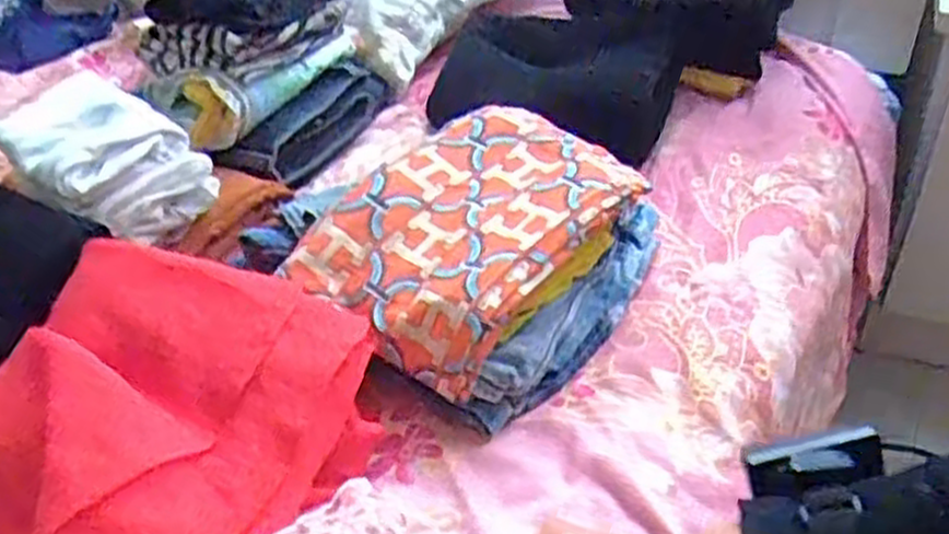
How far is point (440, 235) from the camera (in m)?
0.66
